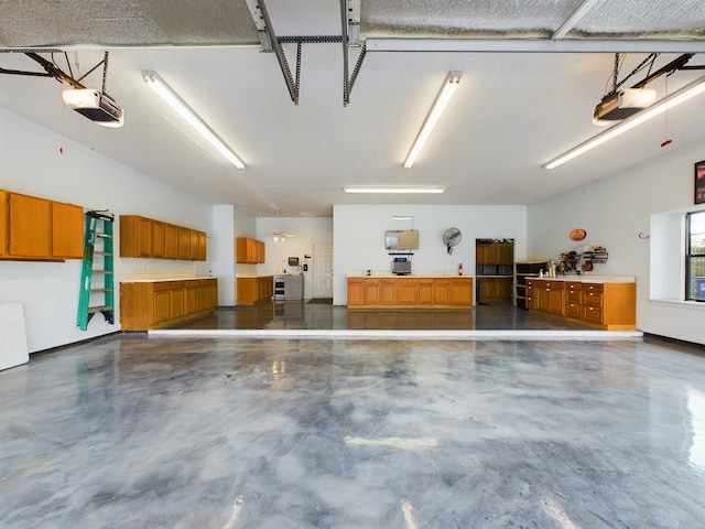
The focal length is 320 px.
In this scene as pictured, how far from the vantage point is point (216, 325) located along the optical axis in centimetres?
660

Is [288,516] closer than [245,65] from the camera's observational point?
Yes

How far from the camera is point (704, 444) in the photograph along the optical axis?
2.30 metres

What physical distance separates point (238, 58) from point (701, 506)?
4530 millimetres

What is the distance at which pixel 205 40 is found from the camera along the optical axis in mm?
2326

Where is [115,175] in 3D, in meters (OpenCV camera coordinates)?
(-4.46, -1.66, 5.95)

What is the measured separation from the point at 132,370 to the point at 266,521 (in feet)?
10.8

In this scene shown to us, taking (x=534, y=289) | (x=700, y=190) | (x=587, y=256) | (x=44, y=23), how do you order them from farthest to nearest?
(x=534, y=289), (x=587, y=256), (x=700, y=190), (x=44, y=23)

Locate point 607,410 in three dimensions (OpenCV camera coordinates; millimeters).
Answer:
(2276, 1302, 2830)

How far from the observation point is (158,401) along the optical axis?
301 centimetres

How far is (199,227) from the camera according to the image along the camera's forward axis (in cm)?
904

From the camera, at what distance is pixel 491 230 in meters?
9.75

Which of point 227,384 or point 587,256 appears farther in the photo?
point 587,256

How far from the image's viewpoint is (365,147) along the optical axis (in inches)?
201

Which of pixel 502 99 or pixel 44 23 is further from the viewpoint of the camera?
pixel 502 99

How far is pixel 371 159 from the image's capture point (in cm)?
567

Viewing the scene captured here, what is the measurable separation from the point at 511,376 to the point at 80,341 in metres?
6.57

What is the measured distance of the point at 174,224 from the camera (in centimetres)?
772

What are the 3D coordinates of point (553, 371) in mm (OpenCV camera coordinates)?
(2480, 1325, 3912)

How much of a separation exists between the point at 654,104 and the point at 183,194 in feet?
29.9

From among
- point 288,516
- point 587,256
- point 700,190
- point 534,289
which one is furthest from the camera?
point 534,289

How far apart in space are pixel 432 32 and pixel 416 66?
2.81 feet

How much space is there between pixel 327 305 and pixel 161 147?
6.22m
